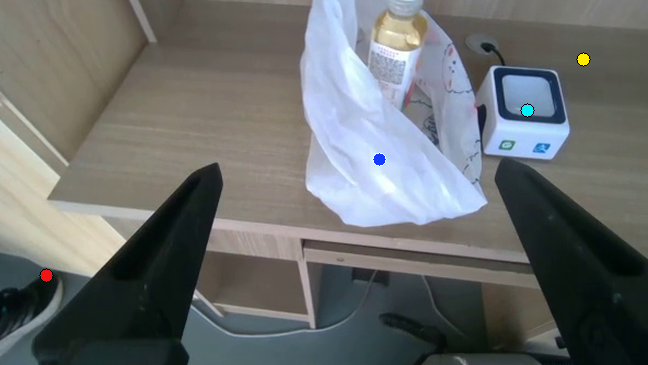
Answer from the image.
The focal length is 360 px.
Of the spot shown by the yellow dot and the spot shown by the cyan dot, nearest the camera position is the spot shown by the cyan dot.
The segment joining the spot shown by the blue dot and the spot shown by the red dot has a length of 1.211 metres.
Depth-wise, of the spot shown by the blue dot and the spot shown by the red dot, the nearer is the spot shown by the blue dot.
